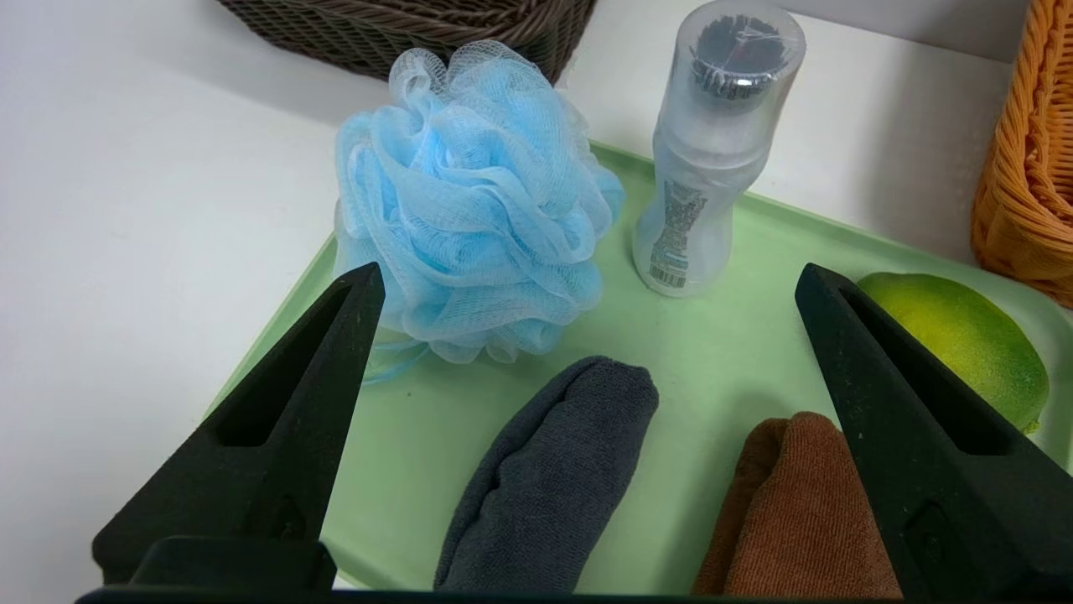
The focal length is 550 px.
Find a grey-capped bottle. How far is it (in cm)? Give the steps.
Position in the image: (712, 151)
Opposite edges: (655, 127), (765, 166)
Apparent size = √((765 − 655)² + (166 − 127)²) = 117 px
Actual size ≈ 4.1 cm
Distance from the camera = focal length × actual size ÷ apparent size = 550 × 4.1 ÷ 117 = 19.3 cm
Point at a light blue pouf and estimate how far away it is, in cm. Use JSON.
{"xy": [479, 210], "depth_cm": 20.7}
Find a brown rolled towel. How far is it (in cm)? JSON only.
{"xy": [795, 512], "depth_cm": 20.2}
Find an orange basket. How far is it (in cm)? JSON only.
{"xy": [1023, 169], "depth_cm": 21.2}
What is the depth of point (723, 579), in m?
0.212
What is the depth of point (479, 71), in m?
0.223
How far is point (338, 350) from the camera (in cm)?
10.0
